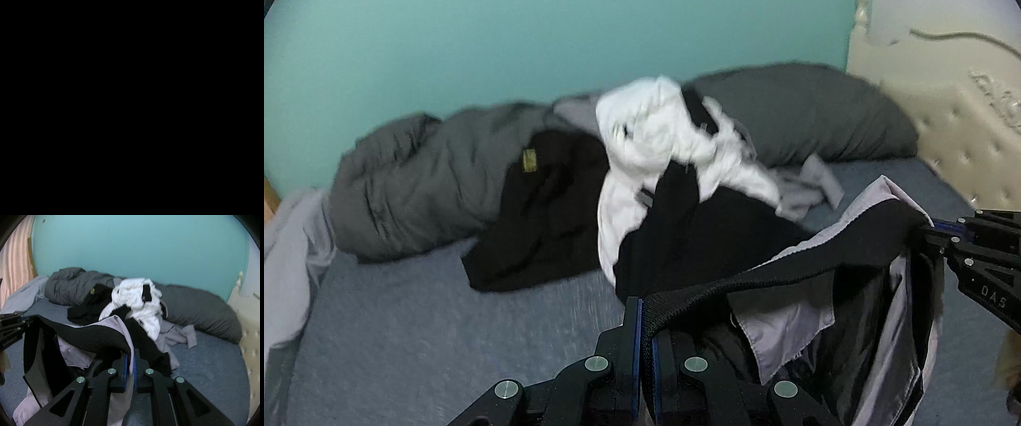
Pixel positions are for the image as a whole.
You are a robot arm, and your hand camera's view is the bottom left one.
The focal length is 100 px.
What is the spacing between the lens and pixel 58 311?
608 millimetres

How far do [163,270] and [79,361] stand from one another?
2.933ft

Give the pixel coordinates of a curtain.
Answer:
[14,263]

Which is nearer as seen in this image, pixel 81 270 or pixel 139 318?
pixel 139 318

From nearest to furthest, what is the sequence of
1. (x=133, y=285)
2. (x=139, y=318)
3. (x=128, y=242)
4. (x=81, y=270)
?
(x=139, y=318) < (x=133, y=285) < (x=128, y=242) < (x=81, y=270)

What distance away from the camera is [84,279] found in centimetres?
64.6

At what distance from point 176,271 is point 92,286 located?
708mm

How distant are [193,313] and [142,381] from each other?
0.629 m

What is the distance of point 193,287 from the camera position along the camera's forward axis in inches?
29.43

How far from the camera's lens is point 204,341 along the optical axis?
50.4 centimetres

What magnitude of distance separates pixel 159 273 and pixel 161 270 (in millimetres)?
37

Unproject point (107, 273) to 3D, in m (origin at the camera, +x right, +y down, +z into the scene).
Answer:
(-0.200, -0.506, 0.861)

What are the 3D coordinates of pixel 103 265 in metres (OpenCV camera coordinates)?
(-0.244, -0.579, 0.815)

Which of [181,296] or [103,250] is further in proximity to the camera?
[103,250]

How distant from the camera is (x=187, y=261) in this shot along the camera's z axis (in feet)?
2.044

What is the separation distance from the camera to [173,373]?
1.219 ft

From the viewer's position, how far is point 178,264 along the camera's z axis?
66.7 centimetres

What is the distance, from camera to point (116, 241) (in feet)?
2.126

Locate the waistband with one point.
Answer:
(91, 335)
